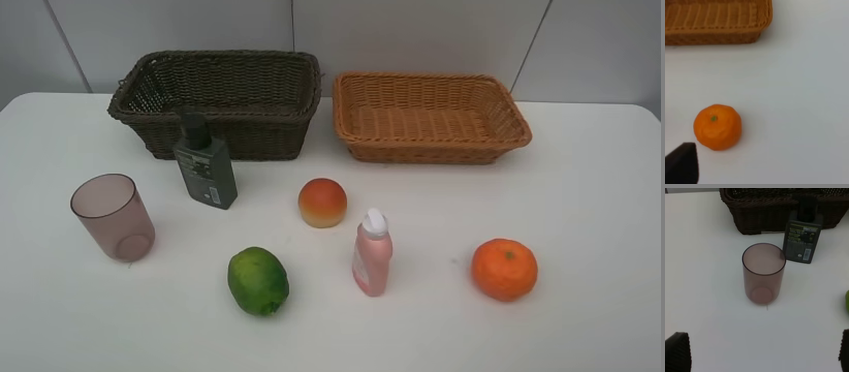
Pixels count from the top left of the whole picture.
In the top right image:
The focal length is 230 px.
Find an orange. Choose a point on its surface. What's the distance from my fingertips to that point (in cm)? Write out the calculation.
Where the fingertips would meet: pixel (777, 152), depth: about 12.0 cm
Orange: pixel (717, 127), depth: about 34.1 cm
Ahead = object depth - fingertip depth = 34.1 - 12.0 = 22.1 cm
Right of the fingertips: about -7.9 cm
Down from the fingertips: about 1.9 cm
Total distance = sqrt(ahead^2 + right^2 + down^2) = sqrt(22.1^2 + (-7.9)^2 + 1.9^2) = 23.5 cm
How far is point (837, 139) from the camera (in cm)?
37.6
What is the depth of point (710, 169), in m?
0.359
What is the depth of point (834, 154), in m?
0.362
